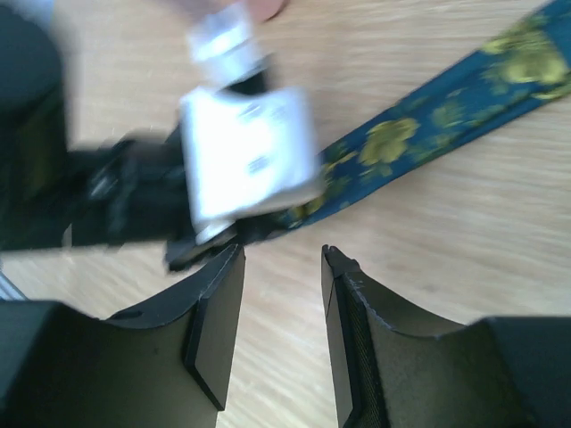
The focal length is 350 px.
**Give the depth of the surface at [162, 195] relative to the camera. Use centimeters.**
18.1 cm

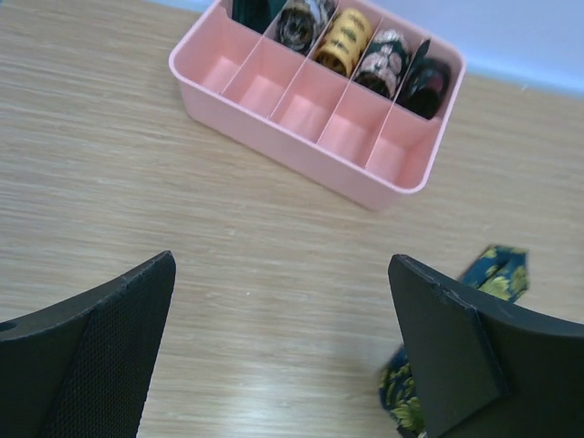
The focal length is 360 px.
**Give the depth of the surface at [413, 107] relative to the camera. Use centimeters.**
44.4 cm

